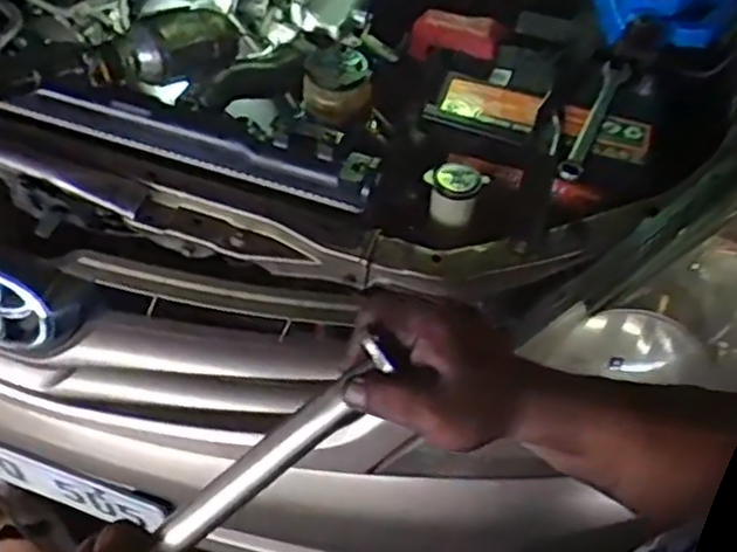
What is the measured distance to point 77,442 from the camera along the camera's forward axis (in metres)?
0.942

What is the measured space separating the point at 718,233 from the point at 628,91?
215 millimetres

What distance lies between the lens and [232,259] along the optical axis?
0.821 m

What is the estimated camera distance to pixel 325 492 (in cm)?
86.6

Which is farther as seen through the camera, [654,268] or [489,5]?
[489,5]

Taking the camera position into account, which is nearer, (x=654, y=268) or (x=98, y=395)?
(x=654, y=268)

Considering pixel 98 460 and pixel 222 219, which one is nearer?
pixel 222 219

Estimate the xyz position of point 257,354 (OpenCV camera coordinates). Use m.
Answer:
(-0.115, 0.082, 0.811)

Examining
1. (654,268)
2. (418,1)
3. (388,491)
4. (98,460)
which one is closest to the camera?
(654,268)

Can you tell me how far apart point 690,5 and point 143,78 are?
2.080 ft

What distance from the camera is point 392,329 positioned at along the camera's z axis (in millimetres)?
459

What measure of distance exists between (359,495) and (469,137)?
41.8cm

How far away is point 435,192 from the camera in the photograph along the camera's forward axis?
0.808m

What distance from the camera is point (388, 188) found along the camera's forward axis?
0.829m

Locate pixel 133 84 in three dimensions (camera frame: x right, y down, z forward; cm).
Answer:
(-26.2, -21.4, 86.8)

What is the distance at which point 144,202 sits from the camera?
83.1 cm

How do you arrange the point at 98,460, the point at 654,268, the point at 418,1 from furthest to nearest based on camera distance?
the point at 418,1
the point at 98,460
the point at 654,268

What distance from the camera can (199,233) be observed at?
830 millimetres

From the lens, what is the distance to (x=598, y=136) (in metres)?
0.846

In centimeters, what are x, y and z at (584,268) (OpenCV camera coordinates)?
(21.7, -0.8, 78.2)

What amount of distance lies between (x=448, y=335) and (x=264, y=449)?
148 mm

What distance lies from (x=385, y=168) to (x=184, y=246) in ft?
0.754

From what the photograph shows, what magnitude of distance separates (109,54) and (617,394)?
0.649m
